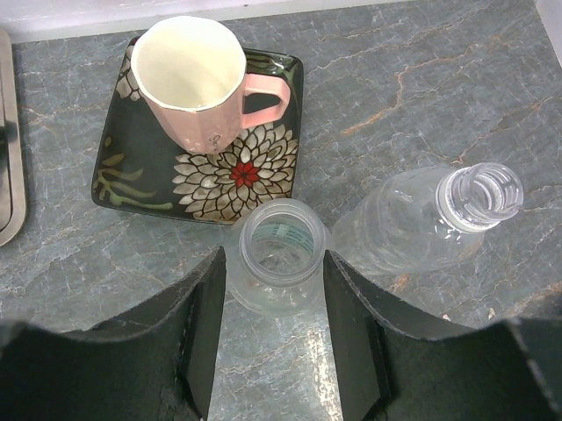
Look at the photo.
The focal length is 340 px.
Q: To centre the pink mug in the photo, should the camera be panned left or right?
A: left
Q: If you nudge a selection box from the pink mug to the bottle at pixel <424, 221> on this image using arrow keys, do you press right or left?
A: right
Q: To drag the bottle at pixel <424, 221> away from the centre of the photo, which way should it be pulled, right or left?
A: right
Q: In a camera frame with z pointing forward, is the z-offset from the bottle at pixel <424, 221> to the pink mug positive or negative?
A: positive
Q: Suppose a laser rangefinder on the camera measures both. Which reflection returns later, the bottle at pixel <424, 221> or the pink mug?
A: the pink mug
